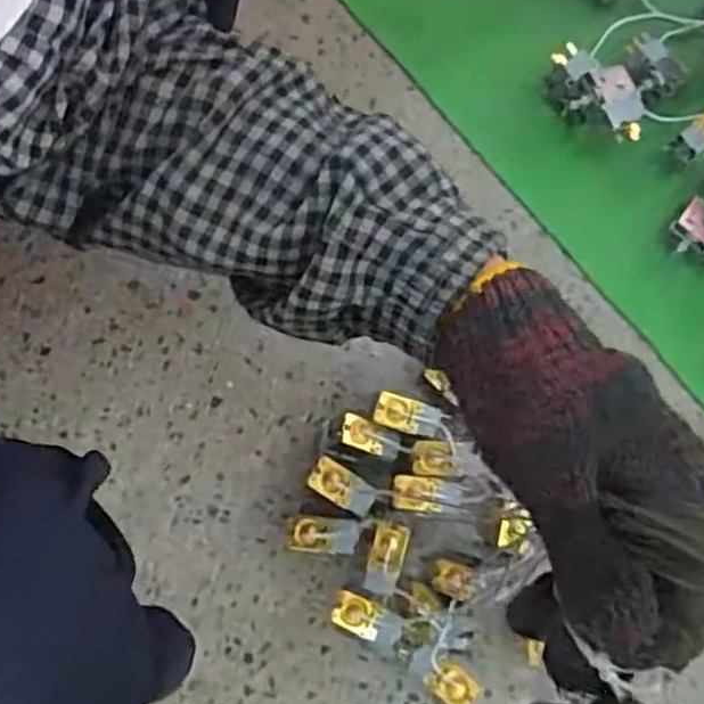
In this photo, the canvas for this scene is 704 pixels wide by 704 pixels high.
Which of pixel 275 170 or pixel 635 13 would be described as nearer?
pixel 275 170

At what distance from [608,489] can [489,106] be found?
0.504 meters

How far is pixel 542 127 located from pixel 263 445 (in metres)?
0.359

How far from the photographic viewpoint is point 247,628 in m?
0.614

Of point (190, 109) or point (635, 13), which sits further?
point (635, 13)

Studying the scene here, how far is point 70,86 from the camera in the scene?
28.7 centimetres

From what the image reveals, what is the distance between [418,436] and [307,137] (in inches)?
12.65

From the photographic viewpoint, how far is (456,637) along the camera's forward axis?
570mm

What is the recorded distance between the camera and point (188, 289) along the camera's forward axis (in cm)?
64.8

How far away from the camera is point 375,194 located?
11.65 inches

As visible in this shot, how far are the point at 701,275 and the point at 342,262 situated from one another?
45.8 centimetres

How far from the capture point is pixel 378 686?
0.613 m

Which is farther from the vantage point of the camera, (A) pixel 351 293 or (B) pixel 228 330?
(B) pixel 228 330

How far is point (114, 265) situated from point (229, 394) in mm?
143

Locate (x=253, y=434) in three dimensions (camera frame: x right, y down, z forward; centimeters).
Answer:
(-7.8, 6.3, 63.5)

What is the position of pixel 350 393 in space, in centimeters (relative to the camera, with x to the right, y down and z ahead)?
(-0.2, 3.1, 63.9)

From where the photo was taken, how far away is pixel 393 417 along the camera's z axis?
58.8 cm

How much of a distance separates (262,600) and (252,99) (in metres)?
0.425

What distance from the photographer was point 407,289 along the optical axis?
300mm

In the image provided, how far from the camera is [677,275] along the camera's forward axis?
652 mm

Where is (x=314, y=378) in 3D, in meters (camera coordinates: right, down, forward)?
(-0.030, 0.020, 0.644)
